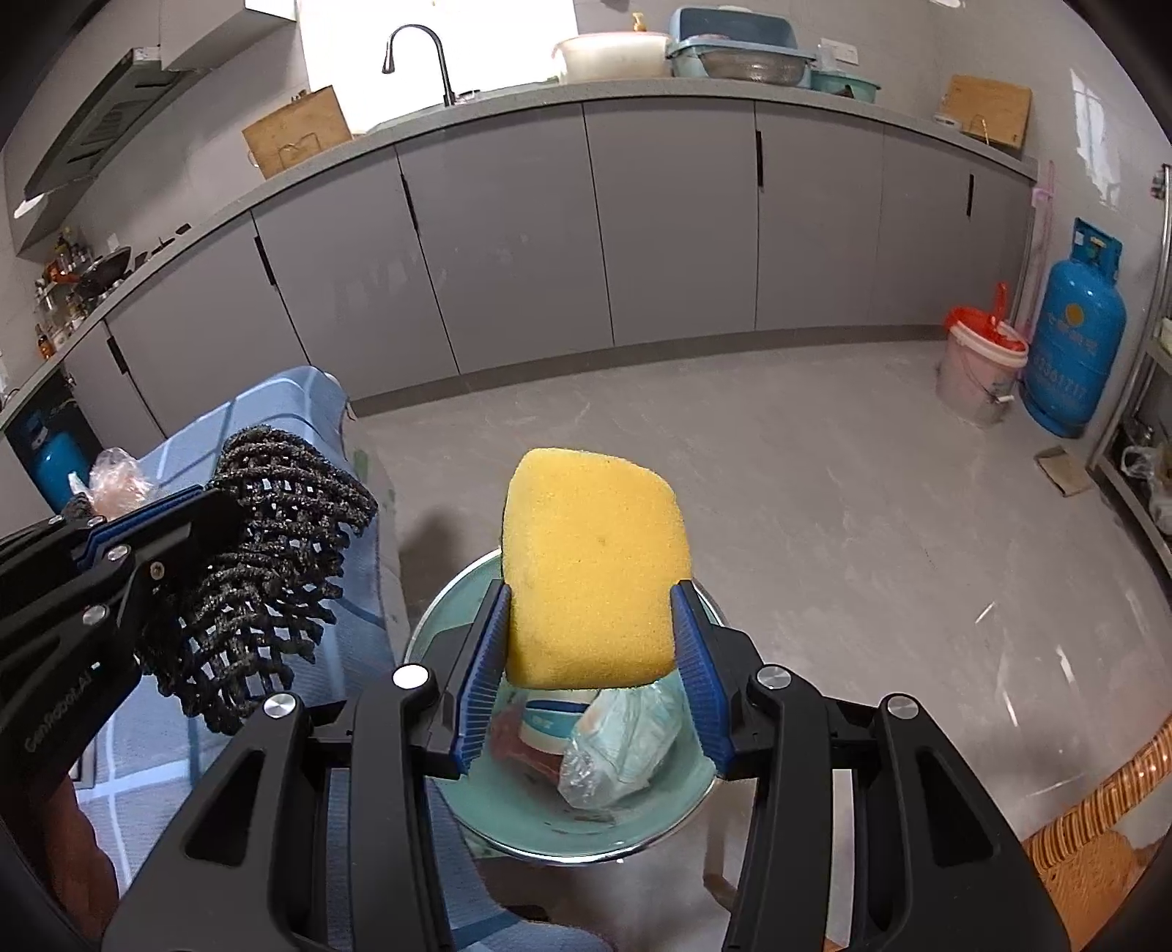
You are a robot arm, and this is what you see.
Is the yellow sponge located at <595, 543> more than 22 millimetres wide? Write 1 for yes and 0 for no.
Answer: 1
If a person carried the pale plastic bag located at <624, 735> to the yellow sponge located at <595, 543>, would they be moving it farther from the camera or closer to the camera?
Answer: Closer.
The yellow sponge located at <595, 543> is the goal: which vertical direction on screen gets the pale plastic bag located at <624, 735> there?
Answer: Up.
